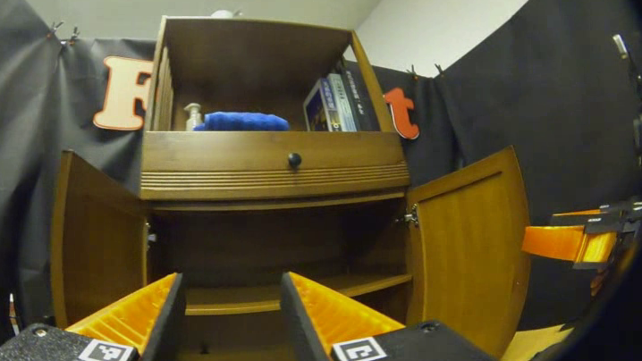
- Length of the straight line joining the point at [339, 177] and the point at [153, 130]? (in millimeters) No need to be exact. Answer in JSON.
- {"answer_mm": 380}
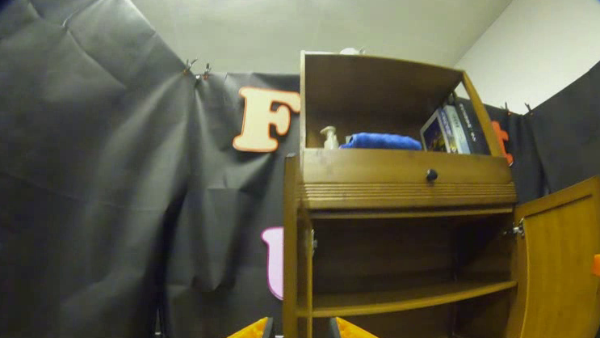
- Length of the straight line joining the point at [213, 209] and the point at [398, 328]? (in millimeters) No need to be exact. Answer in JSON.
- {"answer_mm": 763}
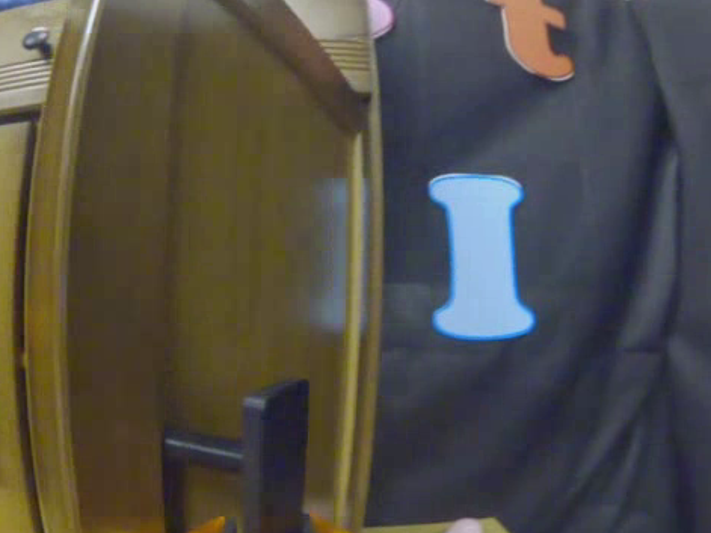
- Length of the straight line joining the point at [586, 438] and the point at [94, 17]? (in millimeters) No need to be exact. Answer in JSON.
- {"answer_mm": 975}
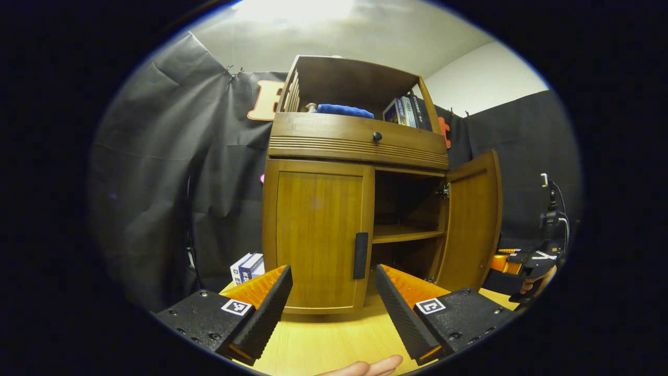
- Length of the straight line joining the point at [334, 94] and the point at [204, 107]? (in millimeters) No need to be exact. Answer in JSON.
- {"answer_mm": 663}
